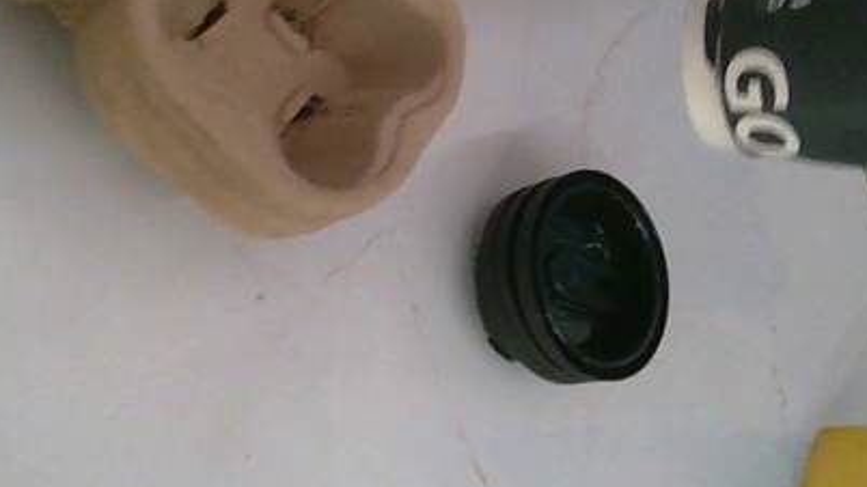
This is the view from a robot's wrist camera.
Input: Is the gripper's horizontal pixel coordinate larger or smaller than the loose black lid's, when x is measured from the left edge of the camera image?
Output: smaller
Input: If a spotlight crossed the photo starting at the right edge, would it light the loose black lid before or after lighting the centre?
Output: before
